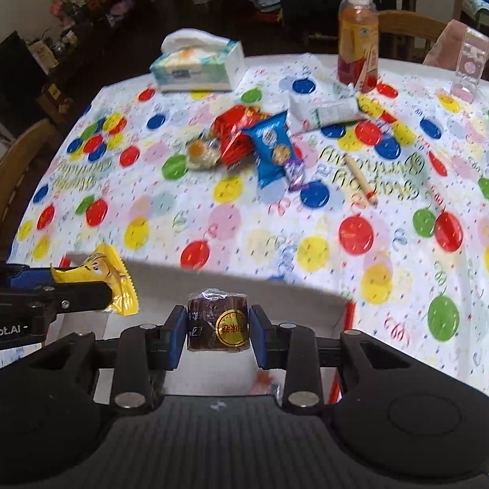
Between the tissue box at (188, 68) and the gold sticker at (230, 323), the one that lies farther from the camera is the tissue box.
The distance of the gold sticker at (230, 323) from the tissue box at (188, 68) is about 19.2 inches.
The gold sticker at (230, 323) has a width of 0.5 inches.
